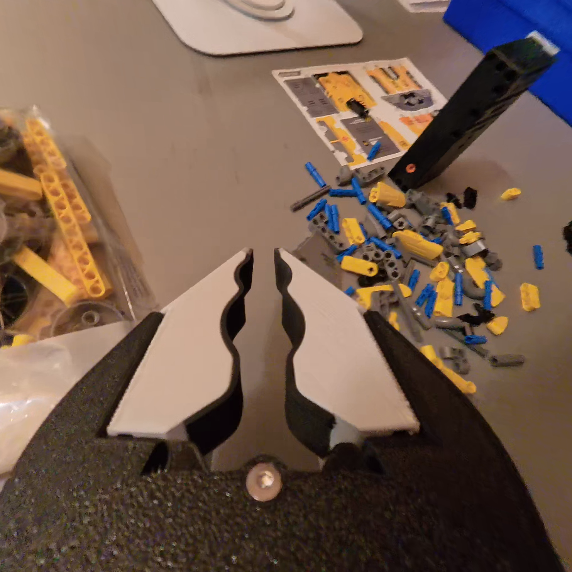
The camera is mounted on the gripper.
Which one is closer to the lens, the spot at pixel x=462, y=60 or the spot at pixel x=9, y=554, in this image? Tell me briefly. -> That would be the spot at pixel x=9, y=554.
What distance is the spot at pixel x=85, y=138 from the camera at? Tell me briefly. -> It's about 201 mm away.
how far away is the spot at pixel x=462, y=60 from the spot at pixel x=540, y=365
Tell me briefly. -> The distance is about 405 mm.
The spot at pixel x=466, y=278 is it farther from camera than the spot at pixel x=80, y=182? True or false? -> true
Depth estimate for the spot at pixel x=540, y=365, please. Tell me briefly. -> I'd say 238 mm.
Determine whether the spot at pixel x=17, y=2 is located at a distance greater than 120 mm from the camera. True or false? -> true
